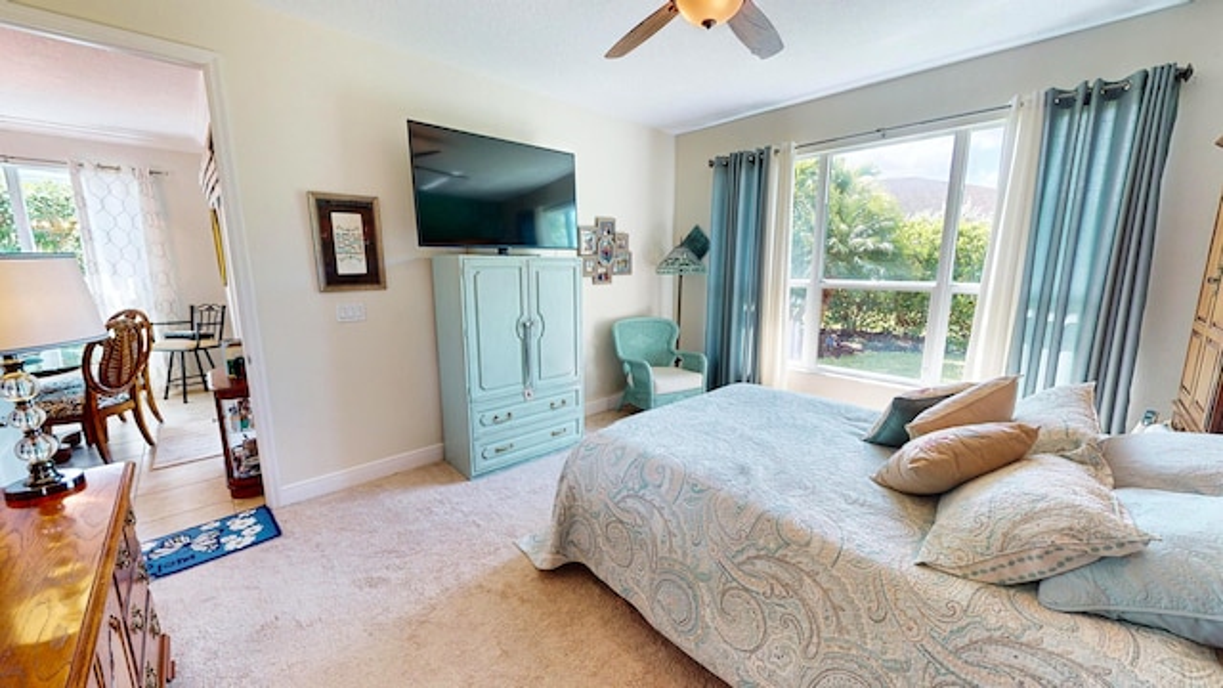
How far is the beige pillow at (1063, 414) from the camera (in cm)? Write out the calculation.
Edges: (1015, 420), (1096, 409)
Actual span ≈ 26.9 cm
Apparent span = sqrt((1096 - 1015)^2 + (420 - 409)^2) = 82 px
Focal length ≈ 450 px
Depth = focal length * actual span / apparent span = 450 * 26.9 / 82 = 147.6 cm
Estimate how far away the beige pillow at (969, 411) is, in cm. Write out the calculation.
Edges: (907, 426), (1015, 405)
Actual span ≈ 38.0 cm
Apparent span = sqrt((1015 - 907)^2 + (426 - 405)^2) = 110 px
Depth = focal length * actual span / apparent span = 450 * 38.0 / 110 = 155.5 cm
